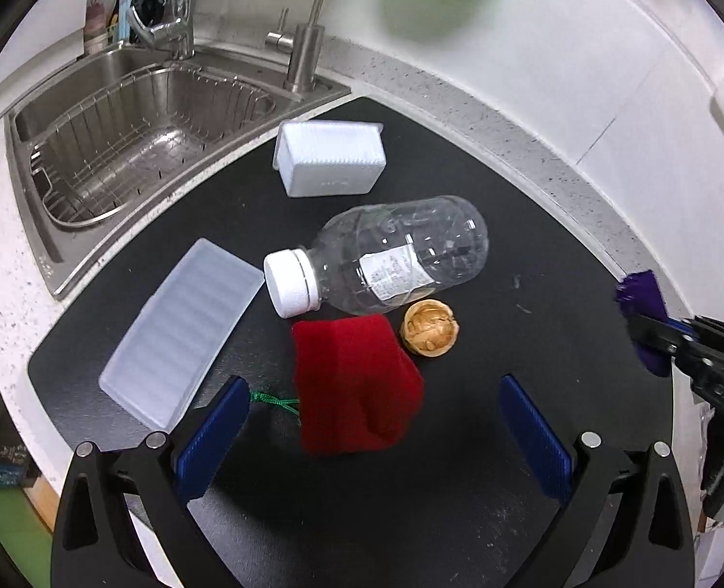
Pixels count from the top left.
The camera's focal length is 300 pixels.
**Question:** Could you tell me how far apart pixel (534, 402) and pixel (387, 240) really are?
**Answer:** Estimated: 3.8 in.

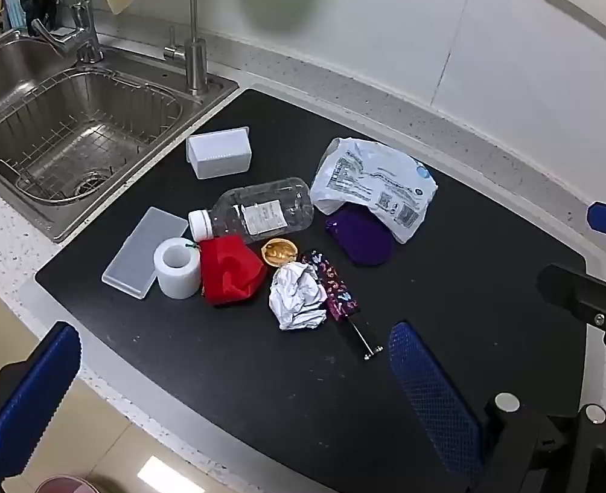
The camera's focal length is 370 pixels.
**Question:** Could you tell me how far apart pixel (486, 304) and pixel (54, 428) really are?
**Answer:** Estimated: 46.5 in.

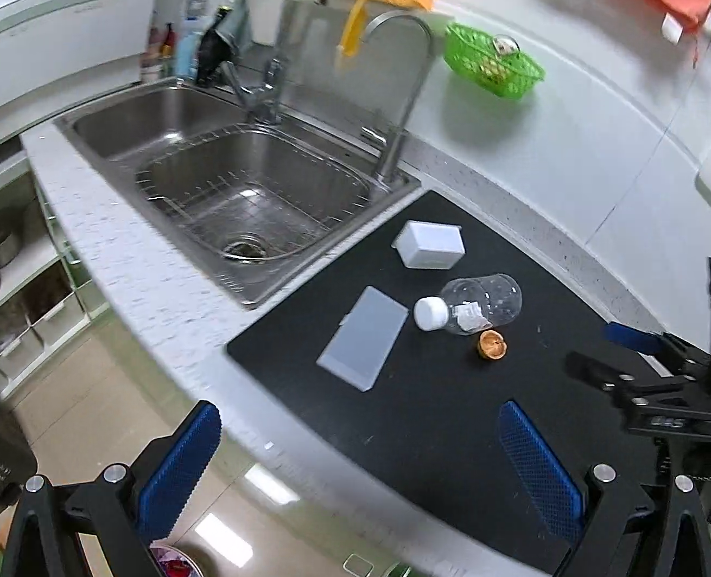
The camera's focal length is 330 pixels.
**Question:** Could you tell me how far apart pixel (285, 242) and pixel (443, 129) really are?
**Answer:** Estimated: 13.9 in.

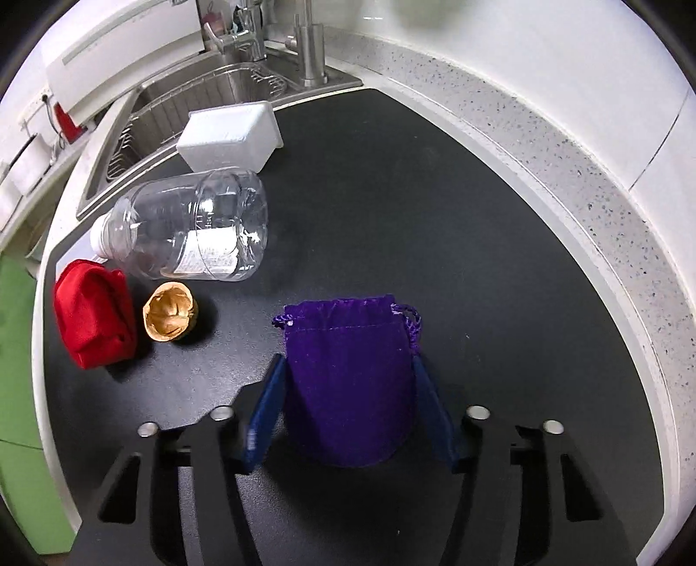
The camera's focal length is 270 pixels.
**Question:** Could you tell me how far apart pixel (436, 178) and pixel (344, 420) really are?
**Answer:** Estimated: 6.8 in.

